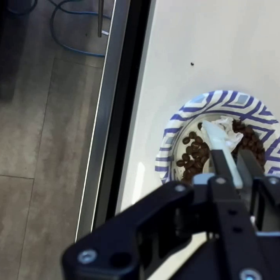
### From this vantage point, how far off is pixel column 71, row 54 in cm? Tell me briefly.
Pixel column 71, row 54 appears at a camera distance of 118.8 cm.

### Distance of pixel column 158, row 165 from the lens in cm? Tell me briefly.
In camera coordinates, pixel column 158, row 165 has a depth of 28.3 cm.

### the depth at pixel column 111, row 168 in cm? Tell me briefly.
Relative to the camera, pixel column 111, row 168 sits at a depth of 36.6 cm.

